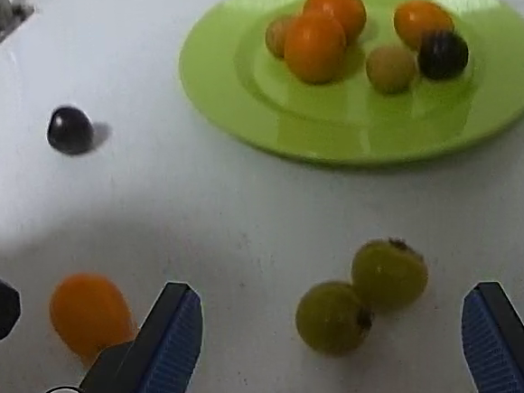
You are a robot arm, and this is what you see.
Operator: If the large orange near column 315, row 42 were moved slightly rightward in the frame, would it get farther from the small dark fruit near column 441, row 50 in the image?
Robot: no
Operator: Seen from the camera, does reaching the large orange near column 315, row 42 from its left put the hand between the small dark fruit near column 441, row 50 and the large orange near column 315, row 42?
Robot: no
